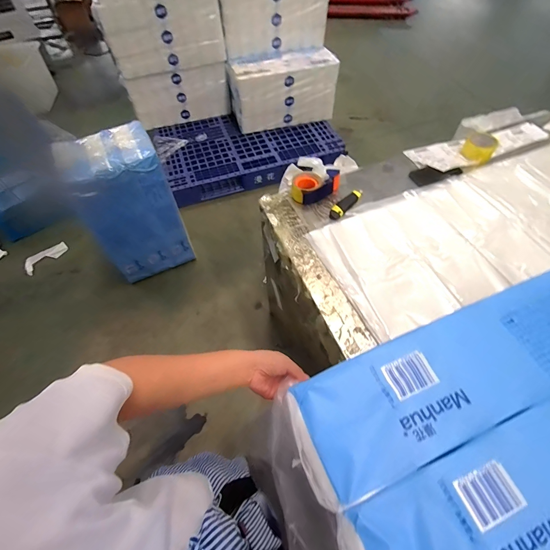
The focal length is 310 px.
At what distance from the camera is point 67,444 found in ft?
0.74

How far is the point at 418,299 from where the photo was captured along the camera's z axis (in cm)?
73.0

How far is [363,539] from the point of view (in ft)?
0.97

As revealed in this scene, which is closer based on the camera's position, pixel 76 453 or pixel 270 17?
pixel 76 453

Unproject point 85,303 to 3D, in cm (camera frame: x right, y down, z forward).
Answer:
(-102.7, 15.7, 165.4)

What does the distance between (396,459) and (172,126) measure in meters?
2.71

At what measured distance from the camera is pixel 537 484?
0.31m

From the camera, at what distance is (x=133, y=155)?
1.26m

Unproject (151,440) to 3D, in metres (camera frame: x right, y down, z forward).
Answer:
(-0.529, 0.710, 1.308)

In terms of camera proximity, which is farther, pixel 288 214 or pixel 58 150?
pixel 58 150

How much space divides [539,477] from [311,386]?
243mm

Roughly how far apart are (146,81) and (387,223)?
2.17 meters

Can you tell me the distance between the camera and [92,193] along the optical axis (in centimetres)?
130.9

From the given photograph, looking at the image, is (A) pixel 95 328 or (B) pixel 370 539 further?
(A) pixel 95 328

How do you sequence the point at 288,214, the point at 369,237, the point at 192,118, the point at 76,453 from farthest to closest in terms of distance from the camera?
the point at 192,118 > the point at 288,214 > the point at 369,237 > the point at 76,453

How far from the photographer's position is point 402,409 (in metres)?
0.35

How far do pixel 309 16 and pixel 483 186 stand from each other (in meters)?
2.00

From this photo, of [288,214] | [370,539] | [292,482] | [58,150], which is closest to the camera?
[370,539]

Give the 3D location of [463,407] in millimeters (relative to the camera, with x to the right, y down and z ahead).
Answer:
(214, 151, 347)

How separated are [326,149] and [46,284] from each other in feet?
6.61

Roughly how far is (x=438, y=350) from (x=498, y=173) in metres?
0.93

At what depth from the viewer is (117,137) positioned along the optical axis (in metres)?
1.31

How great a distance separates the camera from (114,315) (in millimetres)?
1711
